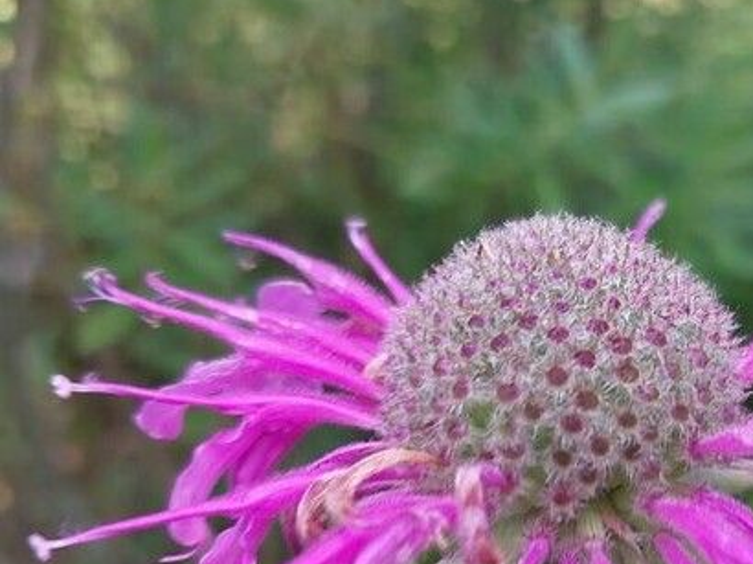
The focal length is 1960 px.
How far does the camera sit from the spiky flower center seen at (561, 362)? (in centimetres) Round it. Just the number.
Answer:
13
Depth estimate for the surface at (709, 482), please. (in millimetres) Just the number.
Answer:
132
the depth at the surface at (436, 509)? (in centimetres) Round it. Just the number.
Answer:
12
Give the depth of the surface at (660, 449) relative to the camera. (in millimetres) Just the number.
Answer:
128
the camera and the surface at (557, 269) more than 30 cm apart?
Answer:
No.
